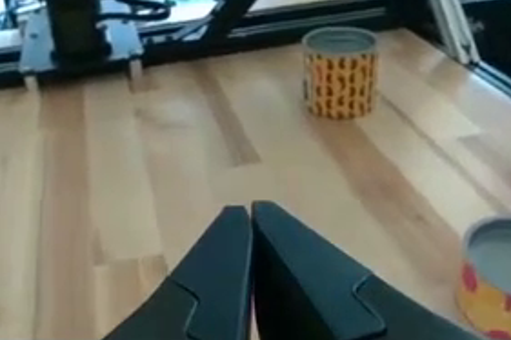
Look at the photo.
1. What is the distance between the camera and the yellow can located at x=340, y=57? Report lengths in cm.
46.9 cm
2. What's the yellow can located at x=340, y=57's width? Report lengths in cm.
5.8 cm
